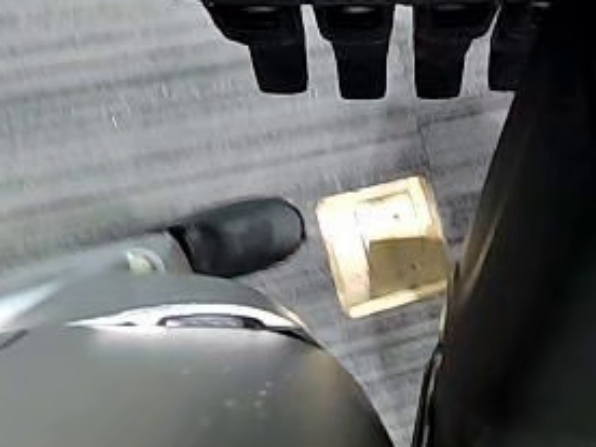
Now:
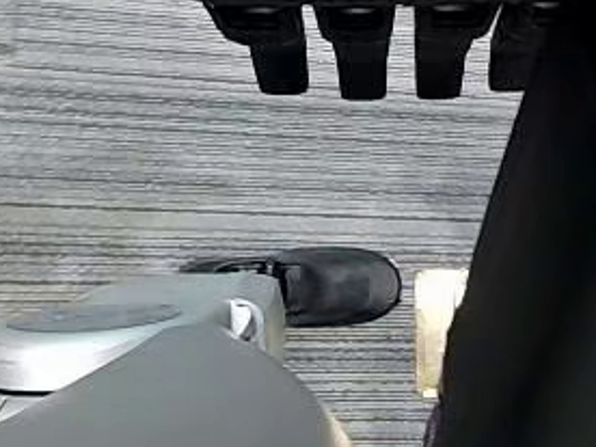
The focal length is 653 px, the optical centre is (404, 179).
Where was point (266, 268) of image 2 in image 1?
[163, 232]
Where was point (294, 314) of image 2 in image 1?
[201, 270]
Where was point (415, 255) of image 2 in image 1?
[312, 189]
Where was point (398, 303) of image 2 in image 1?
[305, 239]
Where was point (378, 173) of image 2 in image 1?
[255, 122]
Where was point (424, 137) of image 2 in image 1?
hidden
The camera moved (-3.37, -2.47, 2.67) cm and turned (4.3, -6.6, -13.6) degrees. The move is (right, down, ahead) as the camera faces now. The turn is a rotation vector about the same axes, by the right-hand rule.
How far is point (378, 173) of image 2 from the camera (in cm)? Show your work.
Same point in image 1: (255, 122)
Lens distortion: small
Without the rotation = (255, 122) rotated by (-4.3, 6.6, 13.6) degrees = (344, 147)
Shift in x = 344 - 378 = -34 px
Pixels from centre = 344 - 404 = -60 px
Depth = (focal length · move right - pixels from centre · move ahead) / shift = (653 · (-3.37) - (-60) · 2.67) / (-34) = (-2200.61 - (-160.2)) / (-34) = -2040.41 / (-34) = 60.0 cm
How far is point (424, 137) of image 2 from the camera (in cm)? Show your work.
Same point in image 1: hidden, so can't triangulate
Depth ≈ 60.0 cm
